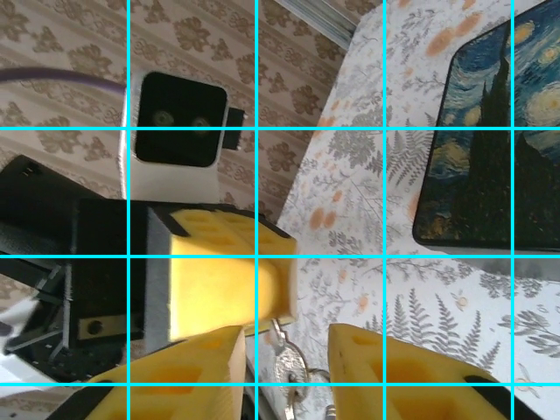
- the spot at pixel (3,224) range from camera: 185 mm
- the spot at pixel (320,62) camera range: 782 mm
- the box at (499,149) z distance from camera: 220 mm
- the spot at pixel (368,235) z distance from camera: 436 mm
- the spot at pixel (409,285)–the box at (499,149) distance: 177 mm
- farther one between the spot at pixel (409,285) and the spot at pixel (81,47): the spot at pixel (81,47)
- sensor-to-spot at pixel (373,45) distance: 618 mm
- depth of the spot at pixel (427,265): 342 mm
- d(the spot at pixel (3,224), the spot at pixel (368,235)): 365 mm
